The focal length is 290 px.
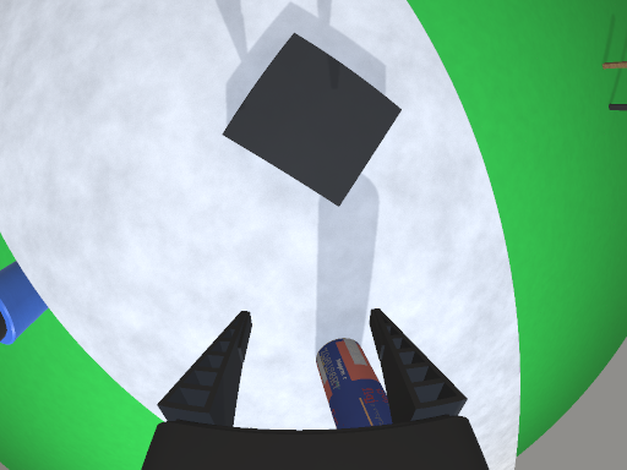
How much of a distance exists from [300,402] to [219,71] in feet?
1.206

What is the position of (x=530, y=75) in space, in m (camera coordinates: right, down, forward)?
(1.042, -0.766, 0.950)

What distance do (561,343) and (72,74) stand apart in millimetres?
2903

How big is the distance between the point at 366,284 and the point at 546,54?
1656 mm

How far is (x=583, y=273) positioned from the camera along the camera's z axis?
4.732 feet

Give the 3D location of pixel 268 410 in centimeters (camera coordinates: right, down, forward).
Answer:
(-5.6, 22.1, 31.3)

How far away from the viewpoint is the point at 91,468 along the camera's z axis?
1168 mm

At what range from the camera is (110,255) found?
22.7 centimetres

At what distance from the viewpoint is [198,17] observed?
0.185 m

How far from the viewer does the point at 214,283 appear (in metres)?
0.255

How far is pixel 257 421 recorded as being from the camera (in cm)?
31.7

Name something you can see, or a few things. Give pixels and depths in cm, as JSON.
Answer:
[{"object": "can", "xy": [352, 386], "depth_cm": 22.5}, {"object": "box", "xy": [312, 119], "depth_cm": 19.7}]

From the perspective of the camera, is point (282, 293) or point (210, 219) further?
point (282, 293)

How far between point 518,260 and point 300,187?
1.452 meters

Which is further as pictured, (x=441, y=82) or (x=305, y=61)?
(x=441, y=82)

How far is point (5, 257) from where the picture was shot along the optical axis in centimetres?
74.2

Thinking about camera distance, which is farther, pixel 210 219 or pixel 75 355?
pixel 75 355

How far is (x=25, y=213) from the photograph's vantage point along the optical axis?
194 millimetres
